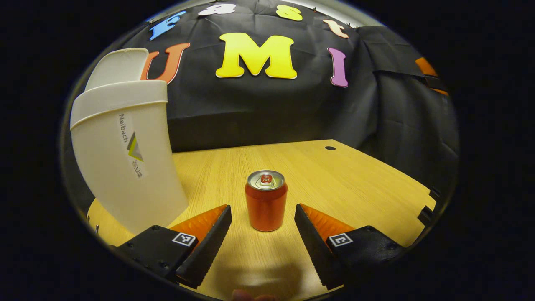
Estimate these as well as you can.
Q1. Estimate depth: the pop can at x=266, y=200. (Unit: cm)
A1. 16.0 centimeters.

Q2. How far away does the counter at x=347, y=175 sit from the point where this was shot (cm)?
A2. 35.1 centimeters.

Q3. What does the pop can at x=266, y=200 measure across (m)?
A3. 0.054 meters.

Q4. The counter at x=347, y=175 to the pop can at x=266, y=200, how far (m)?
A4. 0.309 meters.

